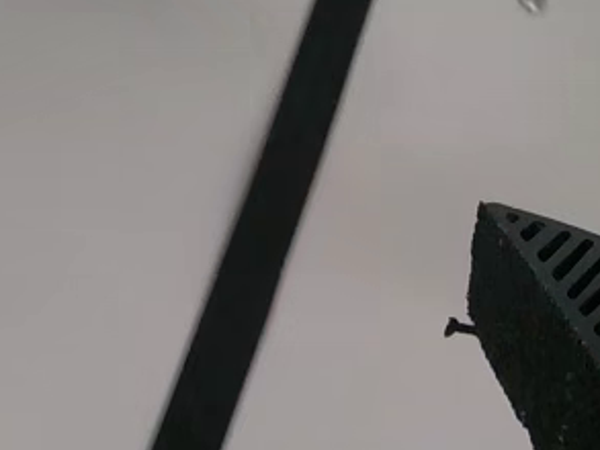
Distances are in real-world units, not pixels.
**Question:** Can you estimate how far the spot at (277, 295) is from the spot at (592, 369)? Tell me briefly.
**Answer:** Roughly 0.216m.

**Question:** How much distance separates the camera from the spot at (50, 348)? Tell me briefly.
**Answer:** Somewhere near 0.276m.

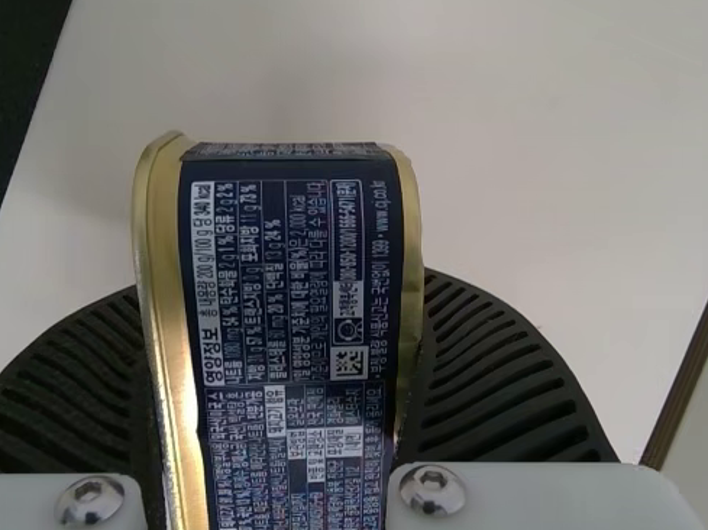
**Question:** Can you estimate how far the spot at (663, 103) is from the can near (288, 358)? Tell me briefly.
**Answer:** Roughly 0.212m.

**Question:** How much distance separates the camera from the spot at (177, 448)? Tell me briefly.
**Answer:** Somewhere near 0.097m.

